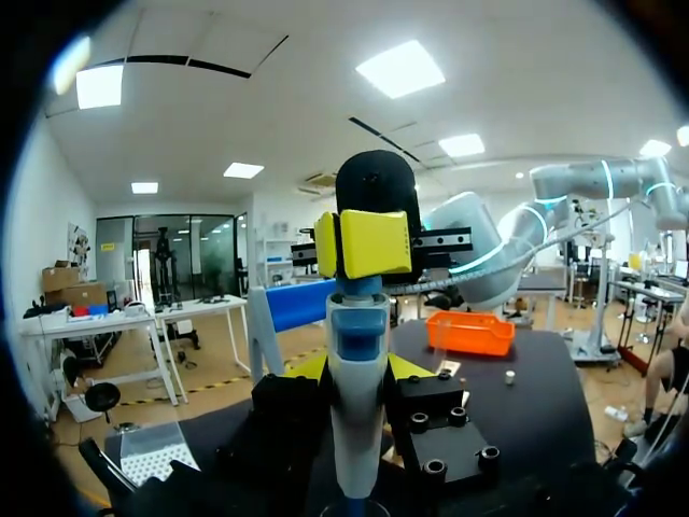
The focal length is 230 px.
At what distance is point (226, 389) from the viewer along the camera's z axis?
5.045ft

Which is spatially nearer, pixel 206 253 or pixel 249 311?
pixel 249 311

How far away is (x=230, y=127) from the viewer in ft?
6.531

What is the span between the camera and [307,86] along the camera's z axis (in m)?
1.562

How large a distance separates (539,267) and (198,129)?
6.304 m

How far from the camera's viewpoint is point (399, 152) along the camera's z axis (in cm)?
312.4

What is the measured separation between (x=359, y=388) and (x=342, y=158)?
12.310 feet

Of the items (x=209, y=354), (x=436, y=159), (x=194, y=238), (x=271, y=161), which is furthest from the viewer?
(x=194, y=238)

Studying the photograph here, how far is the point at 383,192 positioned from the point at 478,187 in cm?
549.3

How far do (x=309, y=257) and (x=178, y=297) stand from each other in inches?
117.13

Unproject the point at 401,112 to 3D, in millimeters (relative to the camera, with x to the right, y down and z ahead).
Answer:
(500, -1747, 2071)

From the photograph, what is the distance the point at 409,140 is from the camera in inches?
108.36

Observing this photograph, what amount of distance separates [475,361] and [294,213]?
528.2 cm

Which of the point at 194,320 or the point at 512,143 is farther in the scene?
the point at 194,320

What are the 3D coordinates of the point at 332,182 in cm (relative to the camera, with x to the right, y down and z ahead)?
(-48.7, -178.2, 442.5)

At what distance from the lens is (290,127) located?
2.278m

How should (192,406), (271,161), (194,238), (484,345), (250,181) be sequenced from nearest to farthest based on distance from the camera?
(484,345) < (192,406) < (271,161) < (250,181) < (194,238)

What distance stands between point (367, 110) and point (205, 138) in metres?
2.007

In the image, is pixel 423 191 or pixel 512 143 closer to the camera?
pixel 512 143

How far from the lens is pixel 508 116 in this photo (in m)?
1.772

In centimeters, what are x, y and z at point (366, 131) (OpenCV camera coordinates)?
(13.5, -175.7, 253.7)

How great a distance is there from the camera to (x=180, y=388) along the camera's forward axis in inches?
47.98

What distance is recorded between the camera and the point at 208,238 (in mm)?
4843
